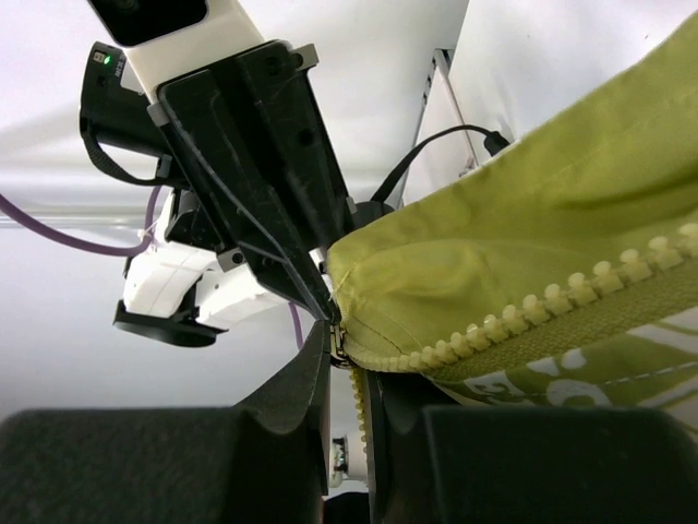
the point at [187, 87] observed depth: 18 centimeters.
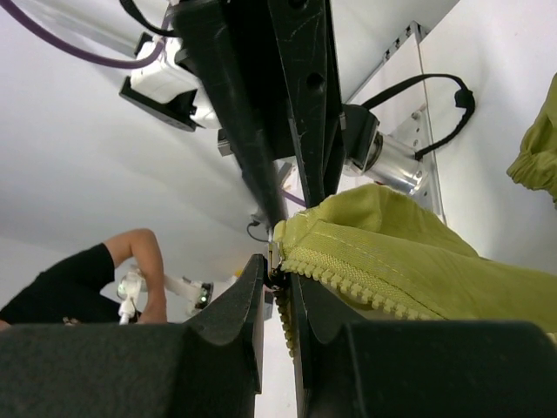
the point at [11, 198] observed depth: 151 centimeters.
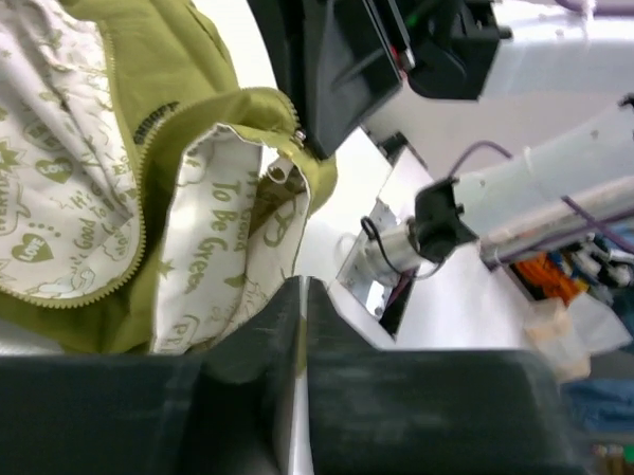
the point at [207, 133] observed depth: 19 centimeters.
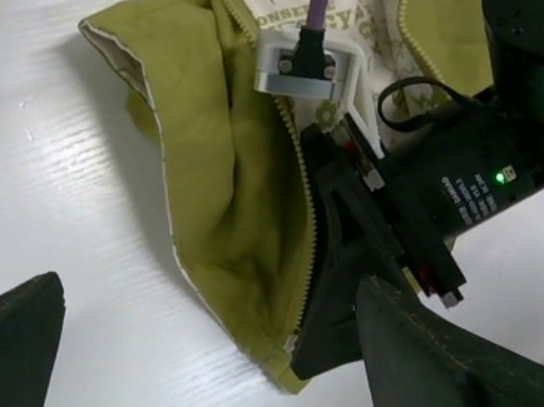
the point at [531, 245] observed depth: 46 centimeters.
